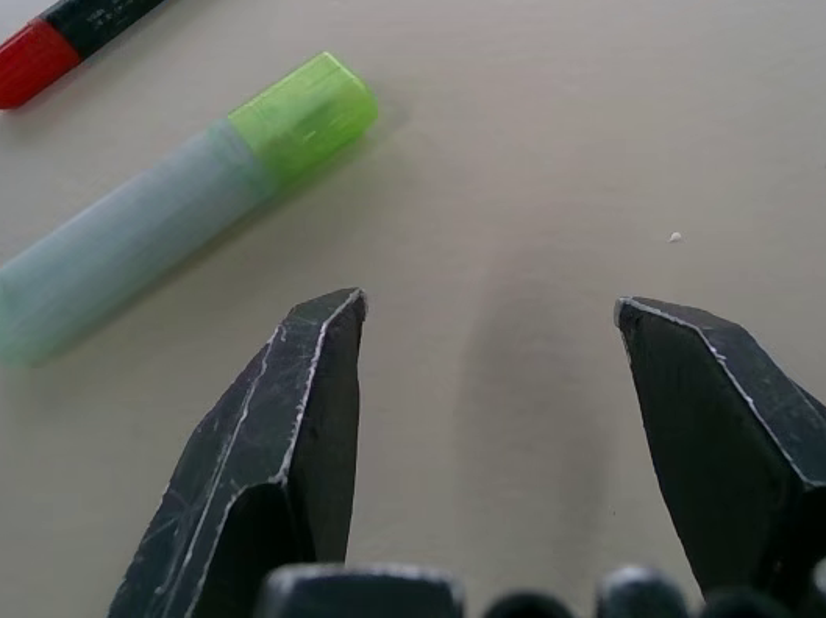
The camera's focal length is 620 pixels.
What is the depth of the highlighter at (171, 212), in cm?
17.5
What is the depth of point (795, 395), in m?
0.067
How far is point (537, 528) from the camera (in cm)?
9.7
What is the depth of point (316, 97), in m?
0.166
